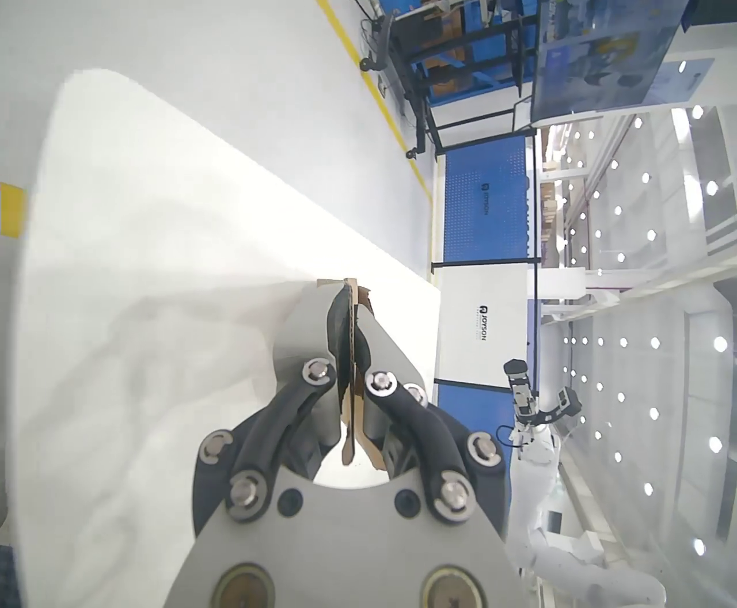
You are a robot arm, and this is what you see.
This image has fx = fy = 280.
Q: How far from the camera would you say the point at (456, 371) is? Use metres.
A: 3.26 m.
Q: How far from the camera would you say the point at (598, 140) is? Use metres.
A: 3.65 m.
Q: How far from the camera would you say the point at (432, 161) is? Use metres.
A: 3.45 m.
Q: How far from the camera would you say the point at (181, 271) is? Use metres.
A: 0.18 m.
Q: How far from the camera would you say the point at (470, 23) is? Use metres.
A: 1.75 m.
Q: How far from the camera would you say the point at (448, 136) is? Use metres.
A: 3.36 m.
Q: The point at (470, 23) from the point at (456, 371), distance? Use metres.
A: 3.13 m.
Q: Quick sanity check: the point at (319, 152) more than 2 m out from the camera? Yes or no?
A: No.
